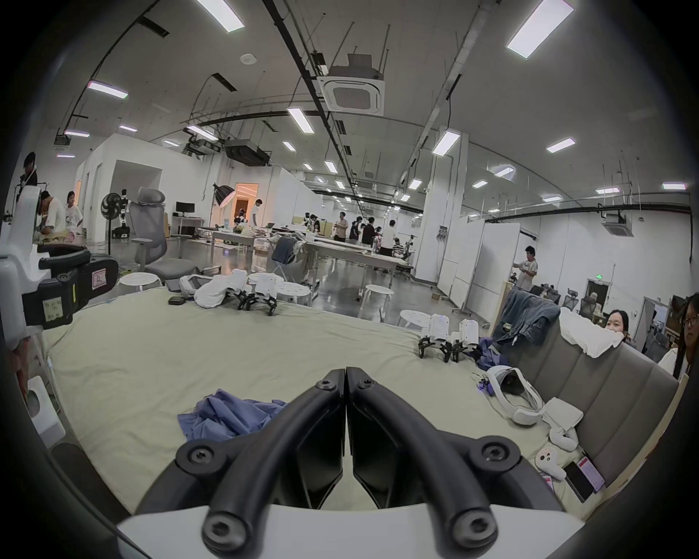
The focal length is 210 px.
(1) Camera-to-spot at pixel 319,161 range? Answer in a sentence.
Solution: In this image, the depth of the spot at pixel 319,161 is roughly 6.89 m.
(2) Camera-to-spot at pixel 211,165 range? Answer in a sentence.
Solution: In this image, the depth of the spot at pixel 211,165 is roughly 5.82 m.
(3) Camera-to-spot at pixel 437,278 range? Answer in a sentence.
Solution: In this image, the depth of the spot at pixel 437,278 is roughly 5.86 m.
